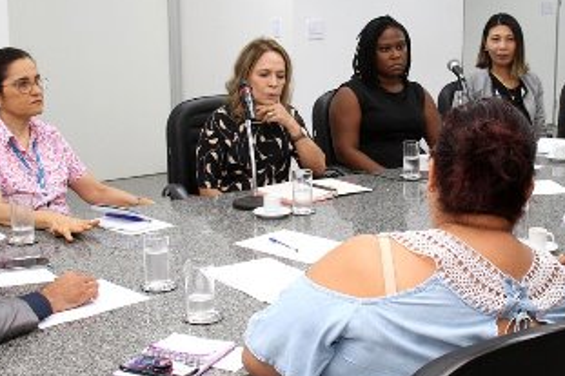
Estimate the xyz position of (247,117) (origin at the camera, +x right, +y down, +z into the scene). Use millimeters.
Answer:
(-121, -251, 3522)

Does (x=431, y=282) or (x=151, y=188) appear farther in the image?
(x=151, y=188)

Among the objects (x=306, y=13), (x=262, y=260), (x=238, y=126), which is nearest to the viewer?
(x=262, y=260)

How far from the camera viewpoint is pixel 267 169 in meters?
3.77

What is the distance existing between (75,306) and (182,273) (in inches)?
12.8

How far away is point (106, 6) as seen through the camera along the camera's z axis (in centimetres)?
671

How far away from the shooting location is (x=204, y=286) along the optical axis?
2142 mm

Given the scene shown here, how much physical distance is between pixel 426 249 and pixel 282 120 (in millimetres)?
2291

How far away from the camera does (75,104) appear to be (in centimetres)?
673

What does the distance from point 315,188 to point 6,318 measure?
1650 millimetres

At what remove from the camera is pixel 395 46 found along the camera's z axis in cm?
420

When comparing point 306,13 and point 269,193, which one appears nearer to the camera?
point 269,193

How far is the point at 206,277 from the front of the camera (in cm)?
216

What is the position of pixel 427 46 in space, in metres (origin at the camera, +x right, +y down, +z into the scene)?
(1.00, -0.98, 6.74)

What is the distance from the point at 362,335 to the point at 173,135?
8.17 ft

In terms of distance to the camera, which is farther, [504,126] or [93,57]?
[93,57]

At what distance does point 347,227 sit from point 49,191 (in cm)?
100

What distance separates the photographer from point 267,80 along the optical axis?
12.0 ft

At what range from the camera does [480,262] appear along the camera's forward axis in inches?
59.1

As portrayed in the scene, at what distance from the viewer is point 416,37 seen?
21.9 feet

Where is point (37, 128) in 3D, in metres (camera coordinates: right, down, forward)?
(-0.79, -0.19, 3.29)

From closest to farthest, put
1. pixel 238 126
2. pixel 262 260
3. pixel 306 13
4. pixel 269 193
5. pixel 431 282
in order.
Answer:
1. pixel 431 282
2. pixel 262 260
3. pixel 269 193
4. pixel 238 126
5. pixel 306 13

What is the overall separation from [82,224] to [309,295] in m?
1.44
